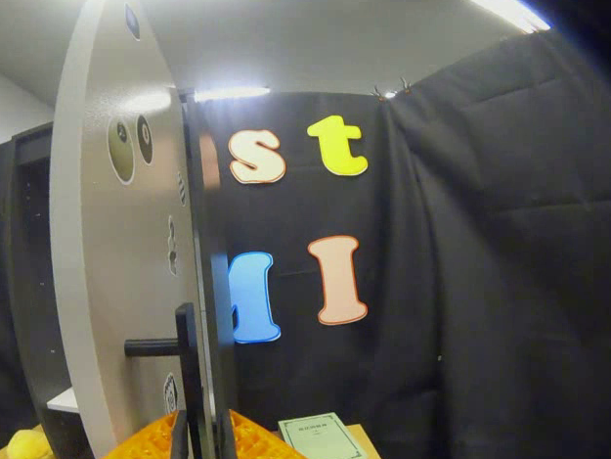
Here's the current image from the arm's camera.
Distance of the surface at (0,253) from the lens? Roughly 0.60 meters from the viewpoint.
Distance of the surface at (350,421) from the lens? Roughly 0.83 meters from the viewpoint.
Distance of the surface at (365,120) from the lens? Roughly 1.10 meters from the viewpoint.
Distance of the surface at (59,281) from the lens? Roughly 0.08 meters from the viewpoint.
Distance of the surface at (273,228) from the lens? Roughly 0.91 meters from the viewpoint.
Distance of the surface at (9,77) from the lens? Roughly 1.19 meters from the viewpoint.
